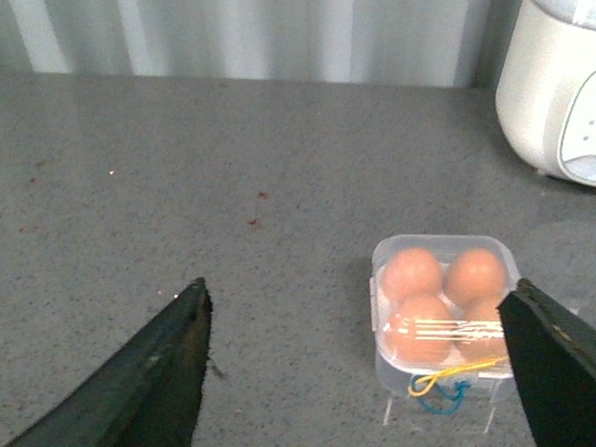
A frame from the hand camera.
[request] What's the lateral misalignment of the egg seen at <476, 275> relative to the jaws (inches)?
[reply] Right: 4.1 inches.
[request] What's the distance from my viewpoint to the egg seen at <476, 275> (inches)?
[reply] 13.6 inches.
